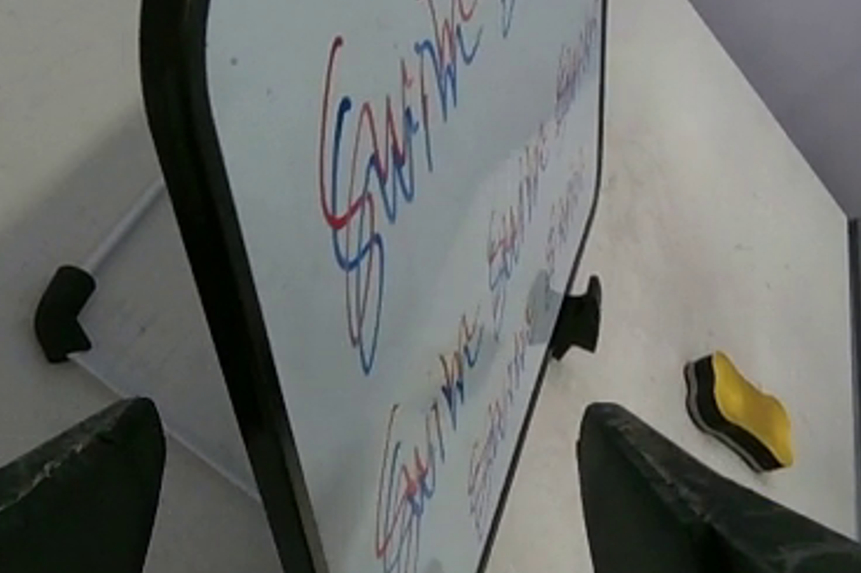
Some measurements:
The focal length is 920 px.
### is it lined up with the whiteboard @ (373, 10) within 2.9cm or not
no

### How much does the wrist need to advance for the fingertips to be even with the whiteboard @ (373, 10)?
Around 4.4cm forward.

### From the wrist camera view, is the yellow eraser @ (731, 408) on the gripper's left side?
no

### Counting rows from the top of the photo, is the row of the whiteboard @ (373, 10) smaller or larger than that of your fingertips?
The row number is smaller for the whiteboard @ (373, 10).

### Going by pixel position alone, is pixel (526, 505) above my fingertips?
No.

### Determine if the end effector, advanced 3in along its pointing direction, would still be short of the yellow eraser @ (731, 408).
yes

